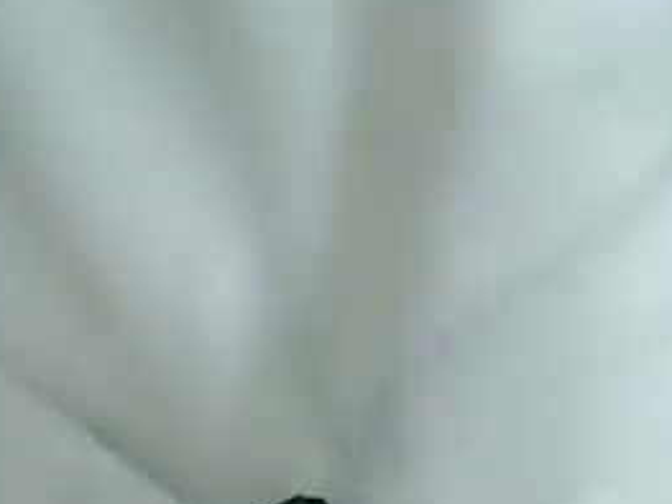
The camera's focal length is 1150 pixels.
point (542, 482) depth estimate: 16.6 cm
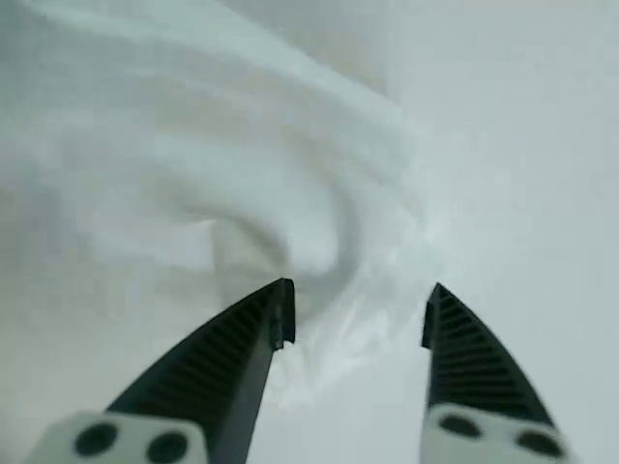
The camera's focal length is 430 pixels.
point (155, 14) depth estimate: 13.4 cm
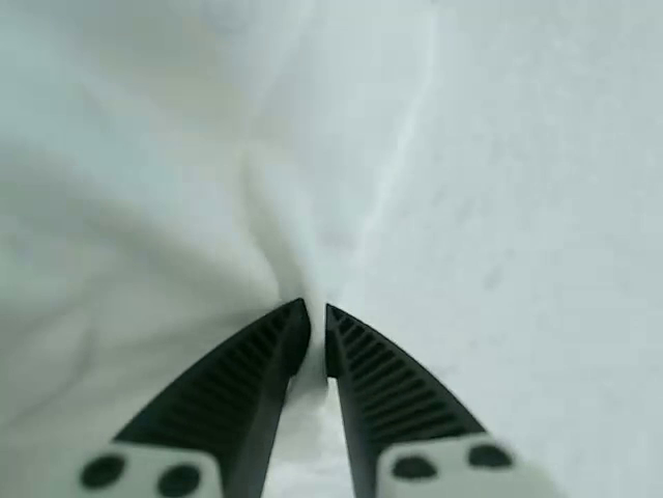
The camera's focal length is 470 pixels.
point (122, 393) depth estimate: 14.2 cm
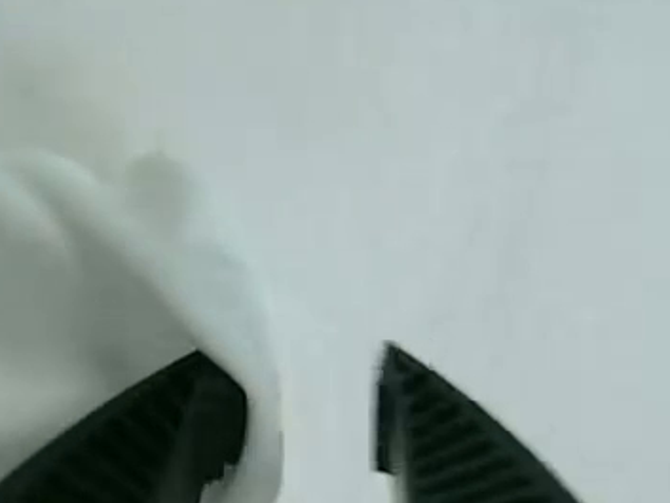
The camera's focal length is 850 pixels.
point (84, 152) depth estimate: 19.2 cm
